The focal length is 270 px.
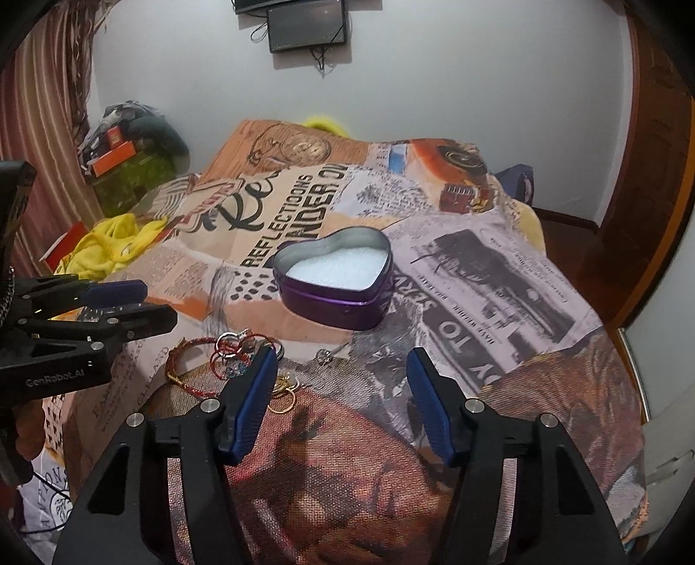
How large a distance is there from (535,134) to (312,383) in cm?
175.7

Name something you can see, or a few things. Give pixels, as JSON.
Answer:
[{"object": "dark screen", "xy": [308, 24]}, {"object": "gold rings", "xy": [285, 398]}]

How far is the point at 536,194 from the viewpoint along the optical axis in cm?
132.1

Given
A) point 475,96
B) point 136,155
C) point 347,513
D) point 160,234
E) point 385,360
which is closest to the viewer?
point 347,513

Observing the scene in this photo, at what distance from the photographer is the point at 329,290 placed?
17.9cm

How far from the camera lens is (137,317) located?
0.126 m

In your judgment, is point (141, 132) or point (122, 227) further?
point (141, 132)

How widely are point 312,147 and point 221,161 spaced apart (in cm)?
24.2

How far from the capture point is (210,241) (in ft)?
0.982

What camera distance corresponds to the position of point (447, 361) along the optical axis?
160mm

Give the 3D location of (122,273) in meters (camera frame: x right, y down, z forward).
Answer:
(-0.236, -0.016, 0.224)

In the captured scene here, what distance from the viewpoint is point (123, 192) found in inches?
44.65

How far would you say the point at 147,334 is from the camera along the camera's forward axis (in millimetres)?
128

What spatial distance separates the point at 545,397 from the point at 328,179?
392mm

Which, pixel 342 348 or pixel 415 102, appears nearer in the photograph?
pixel 342 348

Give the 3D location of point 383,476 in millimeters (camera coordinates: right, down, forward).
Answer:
(23, 98, 112)

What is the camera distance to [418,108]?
113.6cm

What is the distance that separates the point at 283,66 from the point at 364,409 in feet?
5.123
